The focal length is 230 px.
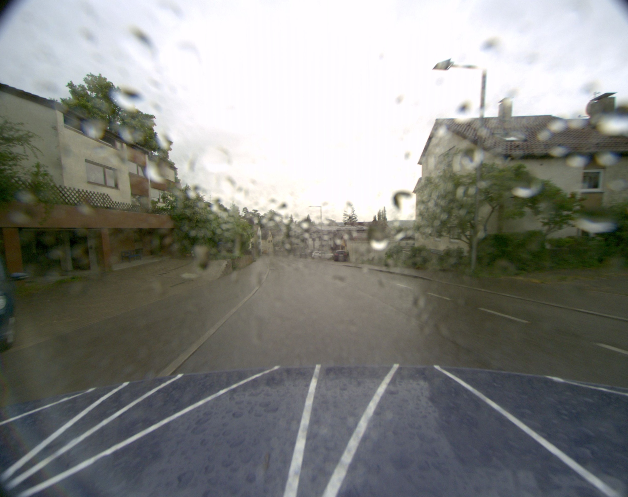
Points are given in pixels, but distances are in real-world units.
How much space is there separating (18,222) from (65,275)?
405cm

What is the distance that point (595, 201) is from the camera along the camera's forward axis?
1123cm

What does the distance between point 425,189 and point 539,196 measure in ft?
13.5

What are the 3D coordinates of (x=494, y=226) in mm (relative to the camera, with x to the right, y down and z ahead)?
(9514, -1130, 11863)

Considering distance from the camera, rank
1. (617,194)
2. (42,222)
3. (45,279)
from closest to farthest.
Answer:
(42,222) → (45,279) → (617,194)

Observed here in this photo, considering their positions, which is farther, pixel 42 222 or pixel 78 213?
pixel 78 213

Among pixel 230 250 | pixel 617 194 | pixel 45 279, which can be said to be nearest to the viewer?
pixel 45 279

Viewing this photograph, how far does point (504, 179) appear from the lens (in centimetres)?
958

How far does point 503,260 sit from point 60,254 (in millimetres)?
20095

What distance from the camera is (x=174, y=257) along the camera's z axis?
1854 centimetres

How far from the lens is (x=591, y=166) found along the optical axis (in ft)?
36.5

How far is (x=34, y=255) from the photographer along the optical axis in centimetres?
1178

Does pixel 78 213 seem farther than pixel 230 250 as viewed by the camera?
No

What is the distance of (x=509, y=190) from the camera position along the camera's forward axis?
9.45m

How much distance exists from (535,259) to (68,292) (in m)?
17.8

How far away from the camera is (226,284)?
11811 millimetres

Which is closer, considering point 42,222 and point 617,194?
point 42,222

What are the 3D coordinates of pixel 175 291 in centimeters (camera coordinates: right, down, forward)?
(-577, 181, 978)

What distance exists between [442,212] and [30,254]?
19.1 m

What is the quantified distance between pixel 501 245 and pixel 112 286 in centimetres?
1602

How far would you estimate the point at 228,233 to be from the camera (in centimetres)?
2242

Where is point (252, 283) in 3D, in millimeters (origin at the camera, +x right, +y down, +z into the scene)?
(-3241, 1866, 12260)

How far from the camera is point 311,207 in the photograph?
34094mm
